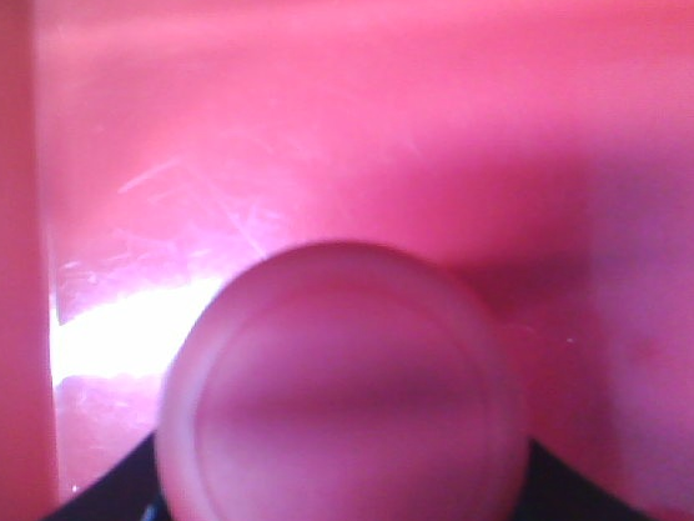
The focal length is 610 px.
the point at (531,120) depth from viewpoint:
147 millimetres
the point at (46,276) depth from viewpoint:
149 millimetres
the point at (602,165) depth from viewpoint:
146 millimetres
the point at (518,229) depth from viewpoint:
146 millimetres
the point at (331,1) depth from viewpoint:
148 millimetres
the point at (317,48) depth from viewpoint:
148 millimetres
